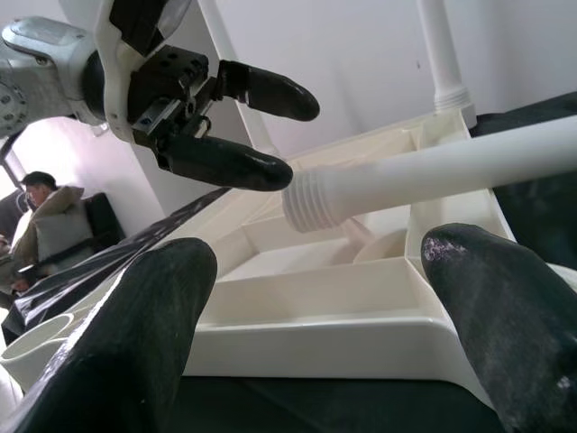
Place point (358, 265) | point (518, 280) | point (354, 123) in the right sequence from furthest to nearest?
point (354, 123)
point (358, 265)
point (518, 280)

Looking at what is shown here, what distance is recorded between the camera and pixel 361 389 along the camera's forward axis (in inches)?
6.50

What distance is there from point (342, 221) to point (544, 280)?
197 millimetres

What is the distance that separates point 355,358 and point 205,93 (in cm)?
18.9

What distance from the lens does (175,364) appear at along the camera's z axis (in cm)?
7.4

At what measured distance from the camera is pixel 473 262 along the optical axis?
0.078 m

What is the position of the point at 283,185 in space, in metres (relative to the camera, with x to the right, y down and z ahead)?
(-0.003, -0.013, 0.208)

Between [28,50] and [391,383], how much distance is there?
0.294 m

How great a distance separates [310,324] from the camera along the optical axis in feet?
0.586

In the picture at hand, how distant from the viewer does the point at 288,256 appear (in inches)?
13.01

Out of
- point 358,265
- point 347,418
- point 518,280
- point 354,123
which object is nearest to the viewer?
point 518,280

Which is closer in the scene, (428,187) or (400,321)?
(400,321)

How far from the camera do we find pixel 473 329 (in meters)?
0.079

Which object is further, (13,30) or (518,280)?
(13,30)

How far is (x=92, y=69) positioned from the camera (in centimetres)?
23.7

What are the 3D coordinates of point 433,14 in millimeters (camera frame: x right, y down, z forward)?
(206, -277, 514)

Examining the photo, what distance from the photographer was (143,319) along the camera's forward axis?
0.207 ft

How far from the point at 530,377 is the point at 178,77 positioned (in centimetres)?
21.1

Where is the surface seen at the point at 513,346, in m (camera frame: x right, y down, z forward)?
(0.041, 0.025, 0.065)

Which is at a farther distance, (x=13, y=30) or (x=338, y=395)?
(x=13, y=30)

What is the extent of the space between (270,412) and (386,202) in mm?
143

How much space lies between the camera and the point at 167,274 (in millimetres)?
75

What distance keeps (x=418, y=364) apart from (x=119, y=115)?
20.9 cm
